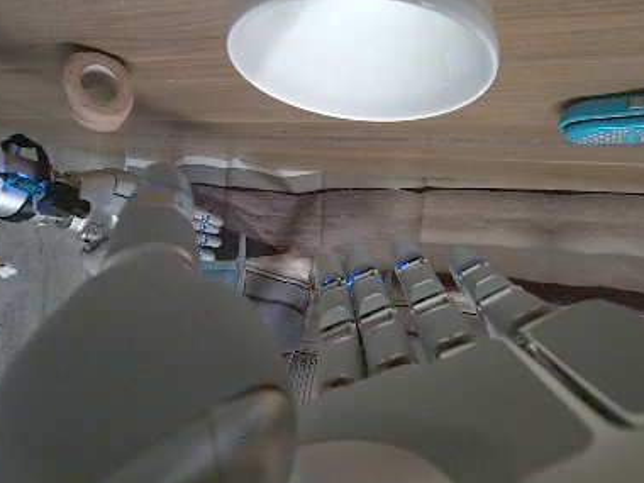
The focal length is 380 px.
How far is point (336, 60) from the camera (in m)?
0.241
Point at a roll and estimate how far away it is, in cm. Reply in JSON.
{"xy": [99, 92], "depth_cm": 39.3}
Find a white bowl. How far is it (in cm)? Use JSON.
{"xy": [363, 33], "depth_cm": 23.1}
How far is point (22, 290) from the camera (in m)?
0.856
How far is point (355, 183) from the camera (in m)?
0.830
